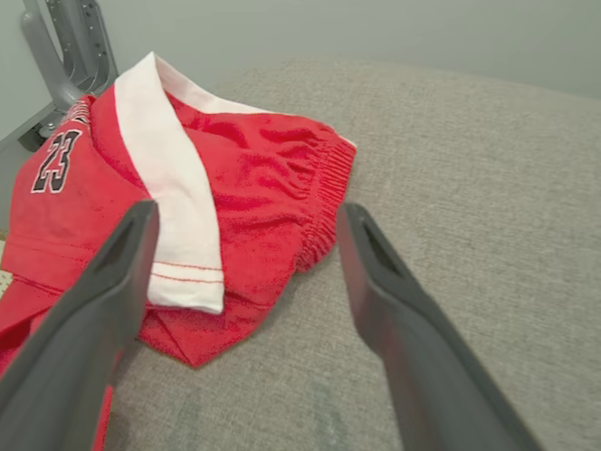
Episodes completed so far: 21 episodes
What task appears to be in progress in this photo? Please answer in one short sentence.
A gripper appears to be handling a piece of clothing on a flat surface.

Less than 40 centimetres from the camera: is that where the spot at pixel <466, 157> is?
yes

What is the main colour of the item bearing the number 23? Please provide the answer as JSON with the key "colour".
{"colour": "red"}

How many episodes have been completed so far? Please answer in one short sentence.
So far, 21 episodes have been completed.

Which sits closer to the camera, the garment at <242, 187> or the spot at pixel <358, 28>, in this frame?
garment at <242, 187>

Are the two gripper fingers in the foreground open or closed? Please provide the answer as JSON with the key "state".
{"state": "open"}

